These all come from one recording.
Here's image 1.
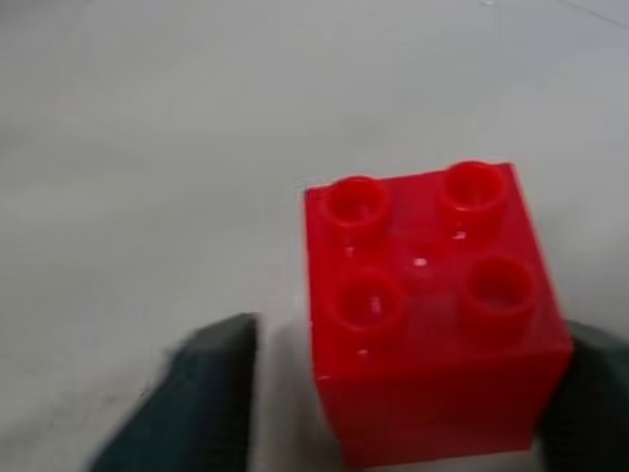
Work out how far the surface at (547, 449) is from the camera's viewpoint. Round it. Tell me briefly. About 3 inches.
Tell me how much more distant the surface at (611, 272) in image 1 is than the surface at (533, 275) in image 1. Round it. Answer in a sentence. The gap is 1 inch.
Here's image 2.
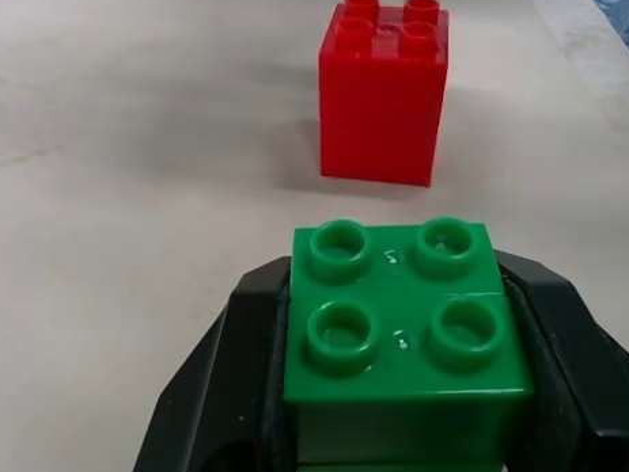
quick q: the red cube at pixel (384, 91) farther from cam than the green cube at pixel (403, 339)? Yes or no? Yes.
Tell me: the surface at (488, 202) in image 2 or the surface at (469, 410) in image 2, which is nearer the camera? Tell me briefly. Closer: the surface at (469, 410) in image 2
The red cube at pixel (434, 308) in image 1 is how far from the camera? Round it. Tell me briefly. Somewhere near 3 inches.
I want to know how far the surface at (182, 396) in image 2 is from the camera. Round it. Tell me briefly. Roughly 3 inches.
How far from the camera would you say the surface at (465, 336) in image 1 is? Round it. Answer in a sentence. The surface at (465, 336) in image 1 sits about 3 inches away.
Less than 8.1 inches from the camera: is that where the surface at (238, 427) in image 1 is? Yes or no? Yes.
